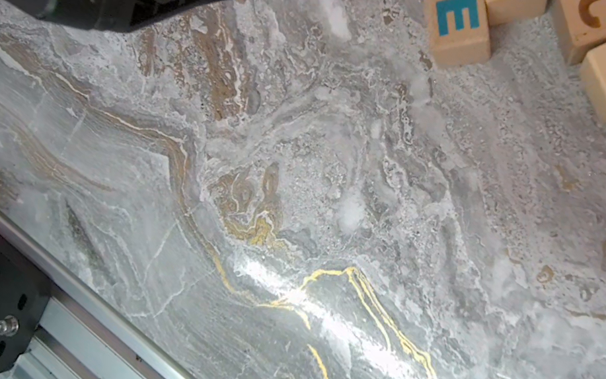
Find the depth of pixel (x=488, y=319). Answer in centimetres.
22.4
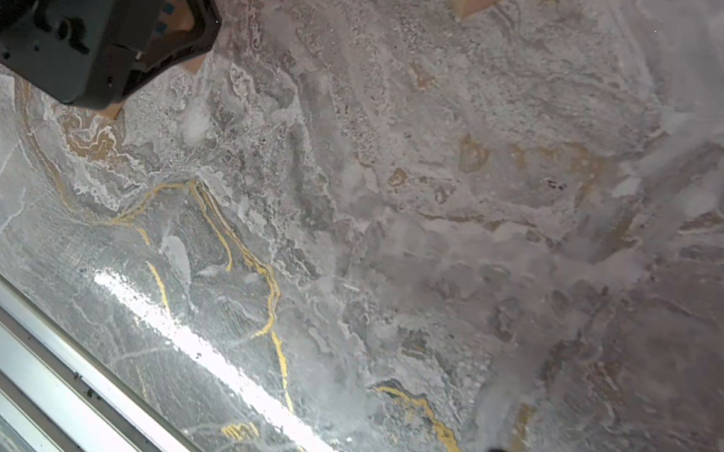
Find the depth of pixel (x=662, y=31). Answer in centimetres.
25.7
